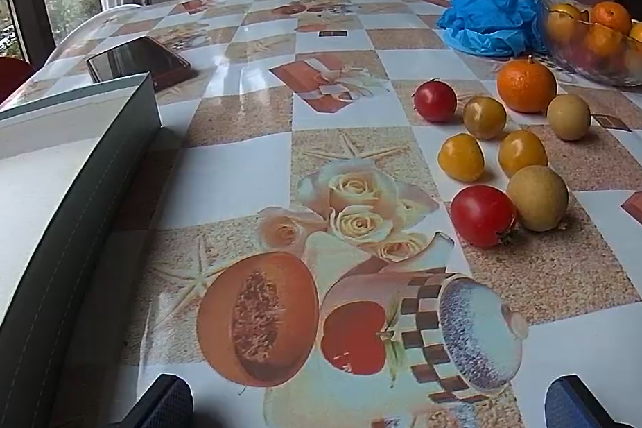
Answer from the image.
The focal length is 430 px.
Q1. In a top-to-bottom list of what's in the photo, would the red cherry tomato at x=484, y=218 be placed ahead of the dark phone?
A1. no

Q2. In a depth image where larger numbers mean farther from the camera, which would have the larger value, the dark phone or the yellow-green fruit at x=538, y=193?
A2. the dark phone

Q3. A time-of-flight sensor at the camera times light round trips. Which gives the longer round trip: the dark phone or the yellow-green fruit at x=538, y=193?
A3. the dark phone

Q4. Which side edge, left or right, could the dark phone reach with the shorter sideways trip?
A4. left

